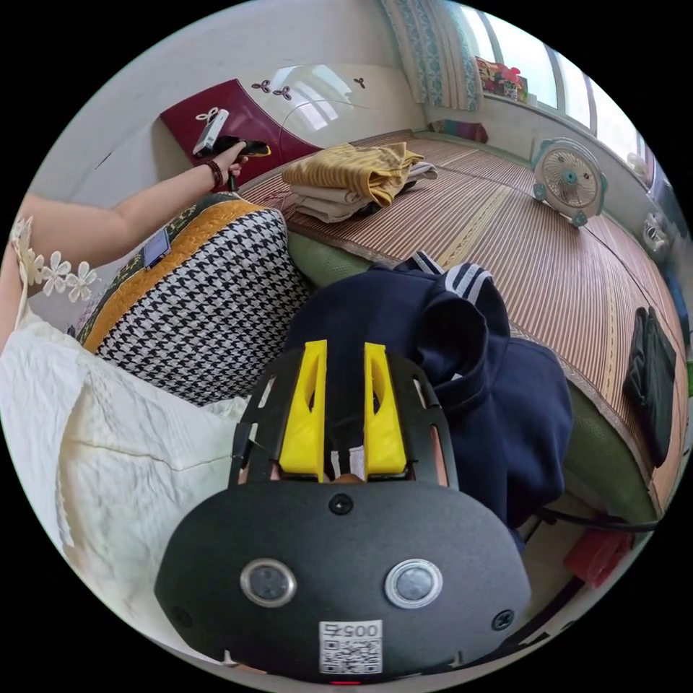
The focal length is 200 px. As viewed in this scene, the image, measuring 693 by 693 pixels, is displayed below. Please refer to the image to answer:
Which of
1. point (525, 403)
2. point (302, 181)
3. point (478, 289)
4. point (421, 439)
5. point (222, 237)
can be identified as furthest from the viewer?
point (302, 181)

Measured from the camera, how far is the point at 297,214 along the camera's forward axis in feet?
1.831

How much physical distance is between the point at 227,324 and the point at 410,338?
0.472 meters

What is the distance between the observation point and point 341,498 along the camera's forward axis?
0.047 meters

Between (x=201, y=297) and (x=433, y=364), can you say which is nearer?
(x=433, y=364)

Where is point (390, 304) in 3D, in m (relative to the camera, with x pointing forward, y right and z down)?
(0.239, 0.052, -0.055)

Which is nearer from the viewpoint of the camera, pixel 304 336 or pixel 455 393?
pixel 455 393

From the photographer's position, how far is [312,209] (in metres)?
0.503

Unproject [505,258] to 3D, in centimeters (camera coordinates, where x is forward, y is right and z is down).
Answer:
(34.3, 35.2, -20.6)

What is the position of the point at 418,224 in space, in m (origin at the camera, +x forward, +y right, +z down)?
(0.432, 0.175, -0.313)

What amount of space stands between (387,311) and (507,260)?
357mm

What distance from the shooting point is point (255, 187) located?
0.617 metres

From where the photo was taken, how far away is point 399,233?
0.431 m

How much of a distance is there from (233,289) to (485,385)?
1.759 ft

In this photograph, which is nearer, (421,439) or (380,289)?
(421,439)

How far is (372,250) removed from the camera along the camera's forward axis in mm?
424

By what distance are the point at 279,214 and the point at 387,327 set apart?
18.29 inches

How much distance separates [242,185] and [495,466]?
1063 millimetres

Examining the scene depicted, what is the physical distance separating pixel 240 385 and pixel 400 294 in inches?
22.97

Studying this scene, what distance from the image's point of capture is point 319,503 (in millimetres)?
45

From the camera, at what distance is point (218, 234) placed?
36.5cm

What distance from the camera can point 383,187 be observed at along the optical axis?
16.41 inches

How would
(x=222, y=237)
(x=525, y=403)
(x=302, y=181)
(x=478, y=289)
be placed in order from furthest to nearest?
1. (x=302, y=181)
2. (x=222, y=237)
3. (x=478, y=289)
4. (x=525, y=403)
